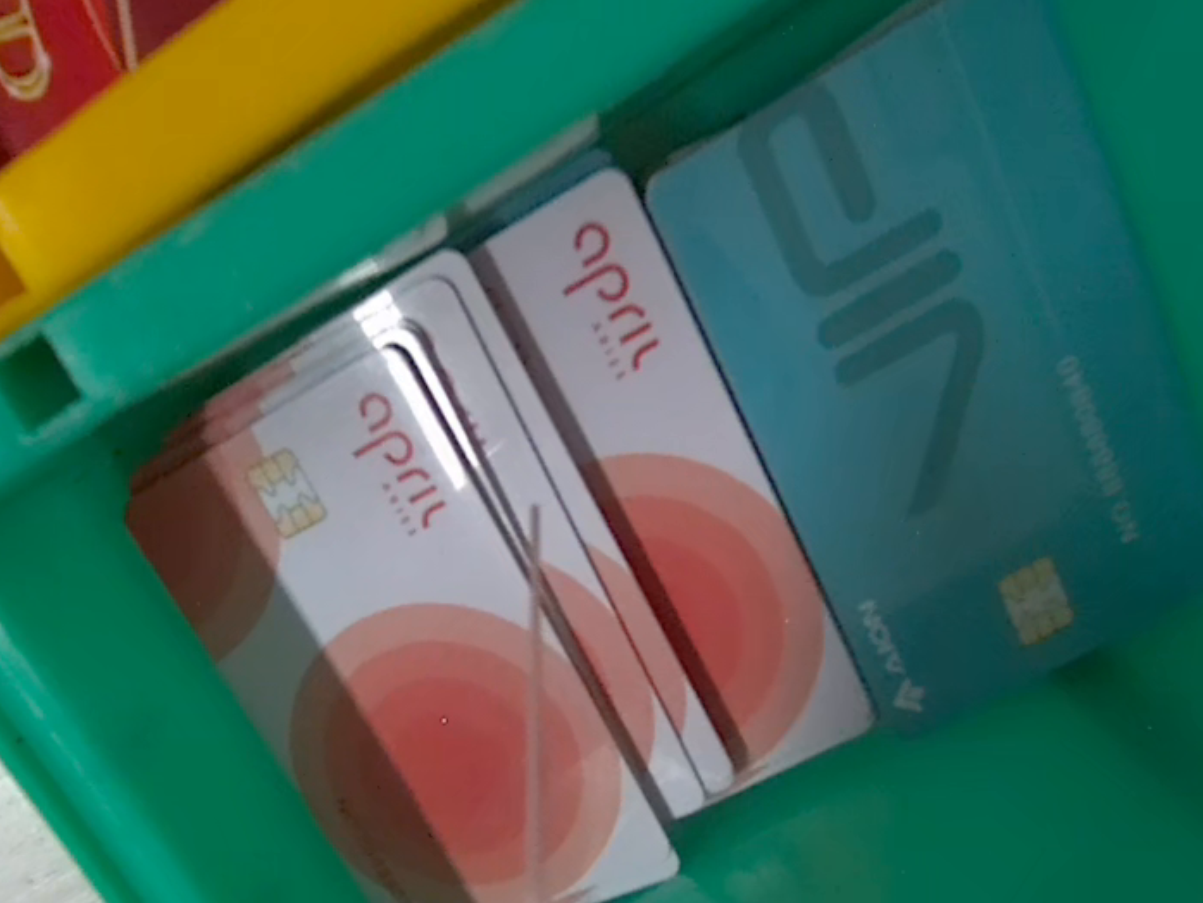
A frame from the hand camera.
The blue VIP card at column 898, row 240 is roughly 0.055 meters across.
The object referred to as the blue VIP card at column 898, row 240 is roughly 0.086 meters long.
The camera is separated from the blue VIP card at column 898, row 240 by 0.152 meters.
